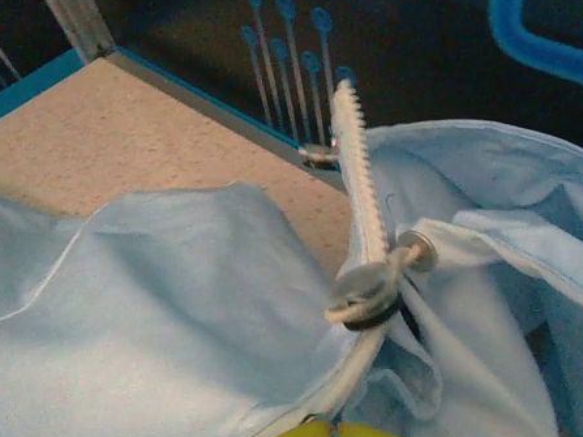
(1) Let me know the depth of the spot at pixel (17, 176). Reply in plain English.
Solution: It's about 51.9 cm away.
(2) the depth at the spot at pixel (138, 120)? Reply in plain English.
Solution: Approximately 54.4 cm.
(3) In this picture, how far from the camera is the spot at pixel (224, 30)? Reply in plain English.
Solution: Estimated at 46.8 cm.
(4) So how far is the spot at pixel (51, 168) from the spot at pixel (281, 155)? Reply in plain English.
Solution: Approximately 22.8 cm.
